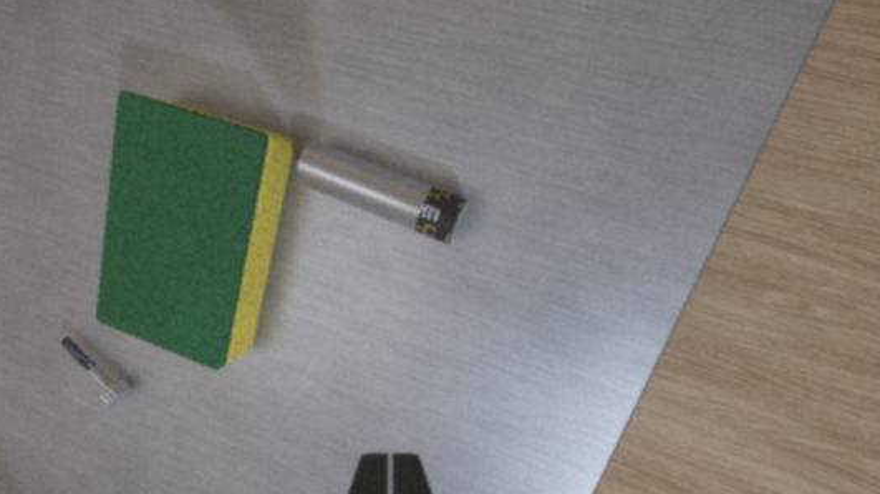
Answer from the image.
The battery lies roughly 0.103 m from the fingertips.
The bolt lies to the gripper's left.
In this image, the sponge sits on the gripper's left.
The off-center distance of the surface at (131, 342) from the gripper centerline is 0.134 m to the left.
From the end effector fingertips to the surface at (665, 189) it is 0.138 m.
